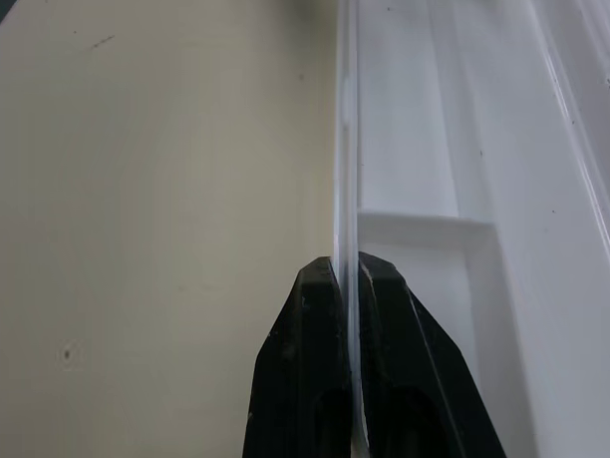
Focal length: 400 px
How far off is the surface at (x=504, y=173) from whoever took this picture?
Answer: 11.9 centimetres
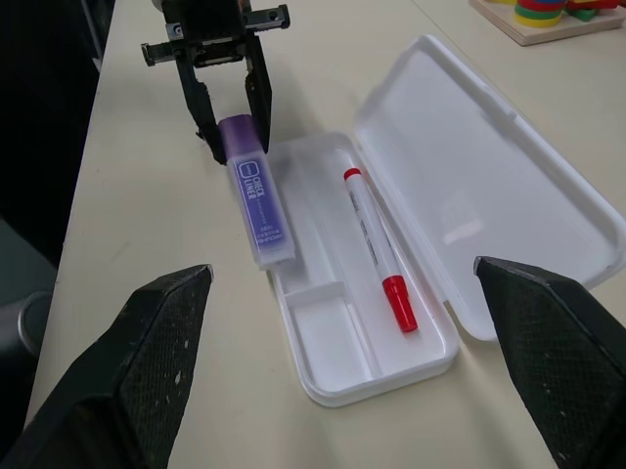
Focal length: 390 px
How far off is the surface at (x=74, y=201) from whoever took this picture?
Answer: 30.0 centimetres
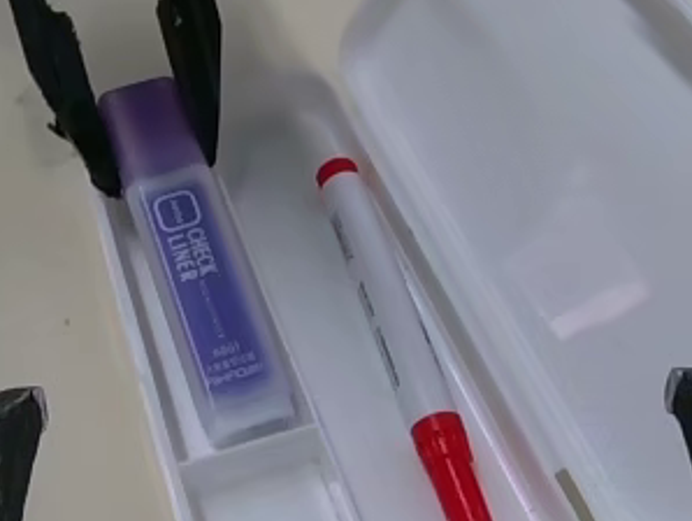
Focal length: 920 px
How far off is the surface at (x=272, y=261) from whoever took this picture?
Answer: 27.4 centimetres
